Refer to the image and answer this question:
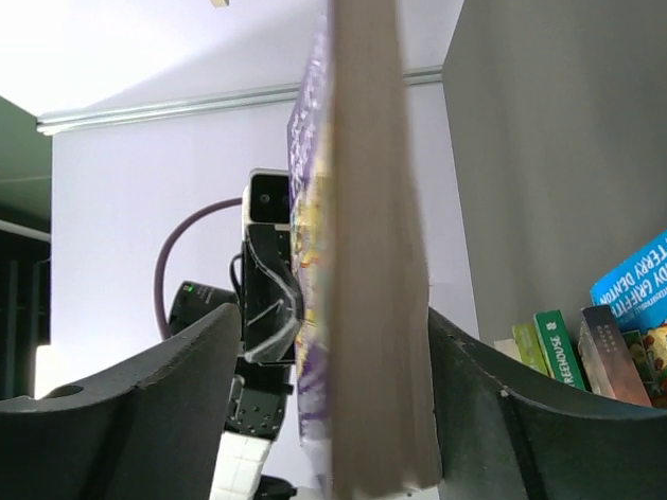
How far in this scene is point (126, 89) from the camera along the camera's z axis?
89.0 cm

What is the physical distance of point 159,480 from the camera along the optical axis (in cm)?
7.9

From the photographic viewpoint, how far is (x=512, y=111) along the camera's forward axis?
54.6 centimetres

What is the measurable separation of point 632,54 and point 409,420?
13.79 inches

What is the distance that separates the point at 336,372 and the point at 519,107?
0.53m

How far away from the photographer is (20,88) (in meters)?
0.85

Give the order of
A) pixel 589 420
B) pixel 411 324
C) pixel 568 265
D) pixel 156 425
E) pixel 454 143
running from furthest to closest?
pixel 454 143, pixel 568 265, pixel 411 324, pixel 156 425, pixel 589 420

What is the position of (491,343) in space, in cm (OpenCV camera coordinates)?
(28.5, 17.0, 74.4)

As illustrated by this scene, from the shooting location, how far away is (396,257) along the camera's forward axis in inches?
4.54

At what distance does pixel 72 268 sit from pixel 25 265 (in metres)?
2.15

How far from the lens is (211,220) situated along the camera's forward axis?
3.037 ft

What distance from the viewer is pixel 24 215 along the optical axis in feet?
8.79

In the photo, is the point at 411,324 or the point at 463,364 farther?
the point at 411,324

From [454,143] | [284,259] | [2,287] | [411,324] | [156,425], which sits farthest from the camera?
[2,287]

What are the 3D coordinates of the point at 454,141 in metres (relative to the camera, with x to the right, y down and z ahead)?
(0.256, -0.230, 0.878)

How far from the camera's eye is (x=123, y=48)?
768 mm

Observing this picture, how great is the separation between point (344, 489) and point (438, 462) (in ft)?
0.09

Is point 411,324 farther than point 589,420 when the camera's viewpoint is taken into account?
Yes

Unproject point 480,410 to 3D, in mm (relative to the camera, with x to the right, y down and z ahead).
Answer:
(29, 32, 82)

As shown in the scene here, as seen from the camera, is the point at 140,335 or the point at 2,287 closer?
the point at 140,335

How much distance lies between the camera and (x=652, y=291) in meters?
0.28

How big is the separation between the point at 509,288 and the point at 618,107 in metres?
0.34

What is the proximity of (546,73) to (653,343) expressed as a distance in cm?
30.3
